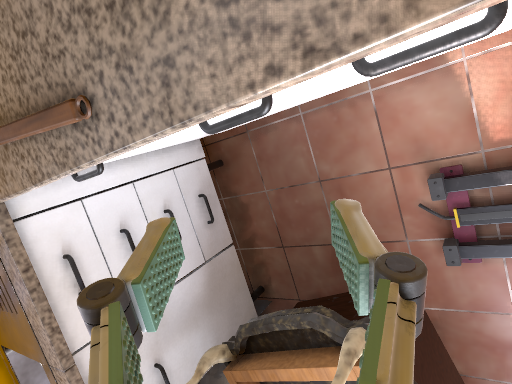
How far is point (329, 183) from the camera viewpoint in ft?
4.078

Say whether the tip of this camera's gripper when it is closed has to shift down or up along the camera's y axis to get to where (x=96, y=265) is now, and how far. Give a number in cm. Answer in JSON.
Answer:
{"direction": "down", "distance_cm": 18.5}

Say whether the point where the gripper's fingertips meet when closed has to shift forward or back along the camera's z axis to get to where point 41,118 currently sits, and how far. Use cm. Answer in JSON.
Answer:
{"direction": "forward", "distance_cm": 30.0}

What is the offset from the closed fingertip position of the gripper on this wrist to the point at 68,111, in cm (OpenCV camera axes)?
(-23.3, -12.3, 25.7)

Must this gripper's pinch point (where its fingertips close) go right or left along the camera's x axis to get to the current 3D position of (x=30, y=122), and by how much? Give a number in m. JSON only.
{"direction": "left", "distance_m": 0.323}

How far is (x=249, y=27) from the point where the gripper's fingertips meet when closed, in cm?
18.1

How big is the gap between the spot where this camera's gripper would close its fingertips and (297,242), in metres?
1.280

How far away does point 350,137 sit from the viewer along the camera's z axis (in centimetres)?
114.5

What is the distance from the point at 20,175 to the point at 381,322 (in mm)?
685

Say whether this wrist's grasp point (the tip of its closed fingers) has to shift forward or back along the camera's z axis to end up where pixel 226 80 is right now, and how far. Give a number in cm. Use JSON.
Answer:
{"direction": "forward", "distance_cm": 12.8}

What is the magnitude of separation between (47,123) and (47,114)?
0.014 meters

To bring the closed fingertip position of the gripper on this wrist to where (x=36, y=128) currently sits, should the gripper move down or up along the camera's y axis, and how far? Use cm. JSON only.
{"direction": "up", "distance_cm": 11.3}

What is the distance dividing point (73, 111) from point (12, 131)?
0.189 meters

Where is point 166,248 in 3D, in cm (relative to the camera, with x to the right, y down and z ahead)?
(-4.0, 2.5, 14.7)

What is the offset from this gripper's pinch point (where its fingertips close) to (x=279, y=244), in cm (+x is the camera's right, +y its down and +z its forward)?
(10.5, 21.0, 131.2)

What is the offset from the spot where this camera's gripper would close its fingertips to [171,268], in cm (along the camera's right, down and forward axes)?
(-3.7, 1.2, -0.8)

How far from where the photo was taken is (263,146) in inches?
53.47

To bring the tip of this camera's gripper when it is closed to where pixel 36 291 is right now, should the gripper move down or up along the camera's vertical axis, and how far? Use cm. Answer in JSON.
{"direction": "down", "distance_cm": 21.5}

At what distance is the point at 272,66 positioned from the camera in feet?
0.842

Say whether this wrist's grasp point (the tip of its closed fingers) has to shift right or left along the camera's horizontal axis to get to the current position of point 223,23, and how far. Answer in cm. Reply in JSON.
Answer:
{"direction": "left", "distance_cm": 2.5}
